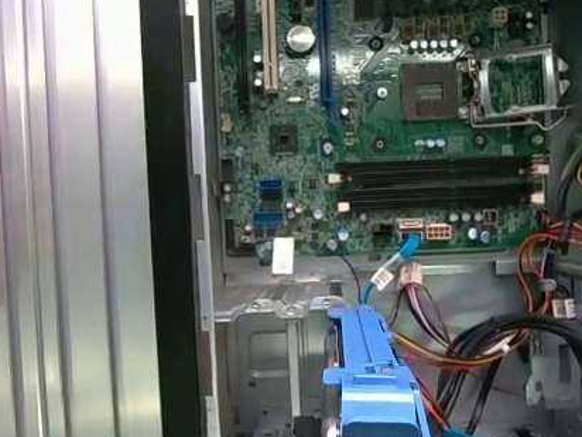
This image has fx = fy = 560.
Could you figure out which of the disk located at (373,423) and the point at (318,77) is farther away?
point at (318,77)
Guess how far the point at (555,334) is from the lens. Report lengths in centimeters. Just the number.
34.0
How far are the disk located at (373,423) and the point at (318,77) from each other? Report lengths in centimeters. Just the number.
33.6
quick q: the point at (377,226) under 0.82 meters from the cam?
yep
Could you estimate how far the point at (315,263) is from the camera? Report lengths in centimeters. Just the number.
42.7
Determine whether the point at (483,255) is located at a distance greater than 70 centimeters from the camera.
nope
